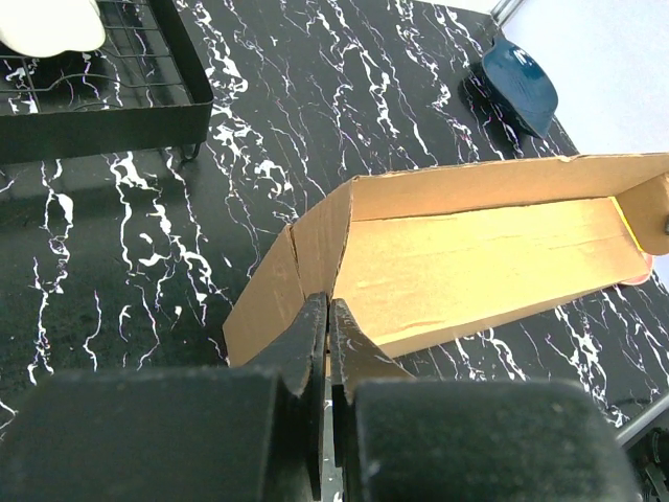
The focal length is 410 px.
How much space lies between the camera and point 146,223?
1.125ft

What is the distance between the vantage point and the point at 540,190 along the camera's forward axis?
238 mm

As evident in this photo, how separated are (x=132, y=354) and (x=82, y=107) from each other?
22.4 centimetres

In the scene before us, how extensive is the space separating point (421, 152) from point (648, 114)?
17.28 inches

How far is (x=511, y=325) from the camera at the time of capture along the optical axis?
462mm

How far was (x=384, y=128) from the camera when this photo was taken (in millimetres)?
518

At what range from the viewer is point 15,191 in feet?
1.02

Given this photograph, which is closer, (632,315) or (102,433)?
(102,433)

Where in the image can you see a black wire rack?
(106, 116)

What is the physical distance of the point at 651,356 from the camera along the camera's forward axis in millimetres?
544

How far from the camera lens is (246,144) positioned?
1.374 feet

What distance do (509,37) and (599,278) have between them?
0.78 meters

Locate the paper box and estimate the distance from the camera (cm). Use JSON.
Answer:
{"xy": [470, 263], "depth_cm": 21.4}

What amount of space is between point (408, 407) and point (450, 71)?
70.3 cm

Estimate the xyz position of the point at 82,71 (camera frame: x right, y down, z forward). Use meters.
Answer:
(-0.238, -0.172, 0.378)

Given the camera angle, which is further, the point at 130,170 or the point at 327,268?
the point at 130,170

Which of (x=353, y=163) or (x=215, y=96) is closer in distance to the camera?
(x=215, y=96)

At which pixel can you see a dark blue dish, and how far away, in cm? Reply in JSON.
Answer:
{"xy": [517, 85], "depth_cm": 67.7}

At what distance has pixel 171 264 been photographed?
13.26 inches

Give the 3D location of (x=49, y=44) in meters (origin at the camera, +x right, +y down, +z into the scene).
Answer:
(-0.241, -0.177, 0.340)
